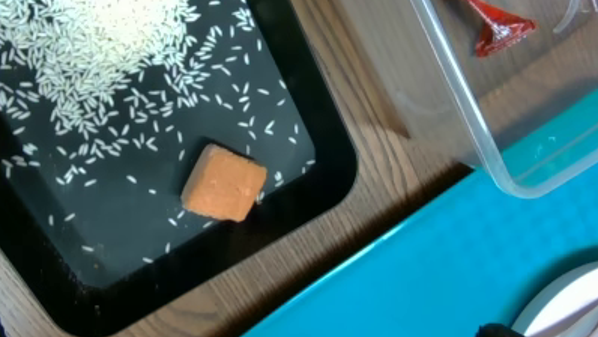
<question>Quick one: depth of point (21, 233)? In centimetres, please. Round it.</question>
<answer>From the lens, point (21, 233) is about 25 centimetres away.</answer>
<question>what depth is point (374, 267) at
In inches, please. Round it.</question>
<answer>Looking through the camera, point (374, 267) is about 13 inches away.</answer>
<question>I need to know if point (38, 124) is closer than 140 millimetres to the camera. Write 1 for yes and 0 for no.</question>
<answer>0</answer>
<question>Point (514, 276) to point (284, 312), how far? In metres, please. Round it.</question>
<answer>The distance separating point (514, 276) and point (284, 312) is roughly 0.18 metres.</answer>
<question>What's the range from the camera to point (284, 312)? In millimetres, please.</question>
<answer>Seen from the camera, point (284, 312) lies at a depth of 324 millimetres.</answer>
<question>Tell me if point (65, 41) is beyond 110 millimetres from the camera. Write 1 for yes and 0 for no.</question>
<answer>1</answer>
